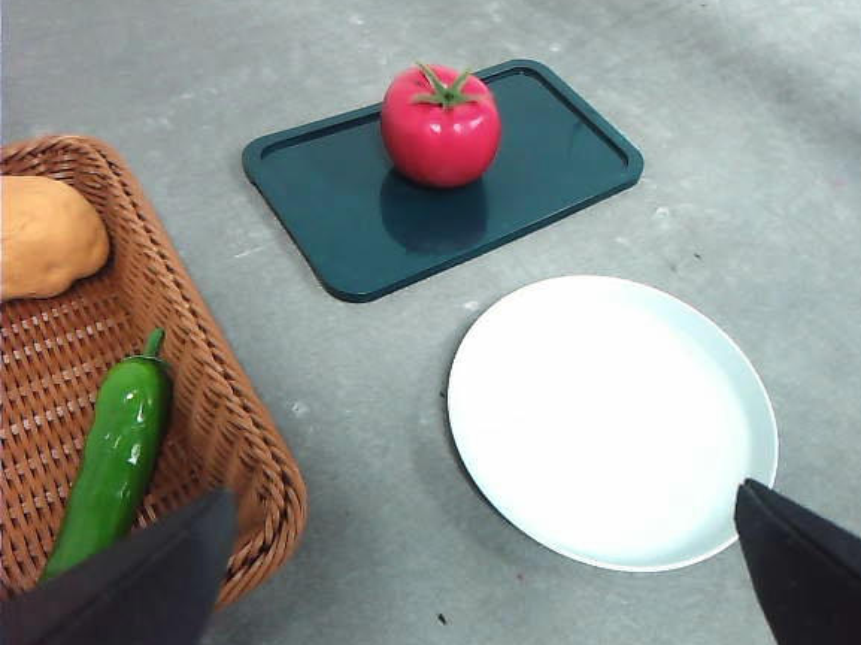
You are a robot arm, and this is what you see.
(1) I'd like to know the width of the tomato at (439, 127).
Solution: 8.0 centimetres, roughly.
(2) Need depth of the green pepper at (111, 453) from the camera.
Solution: The depth is 30.9 centimetres.
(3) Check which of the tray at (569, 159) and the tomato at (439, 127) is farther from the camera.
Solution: The tray sits farther back.
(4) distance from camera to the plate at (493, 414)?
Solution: That's 38.1 centimetres.
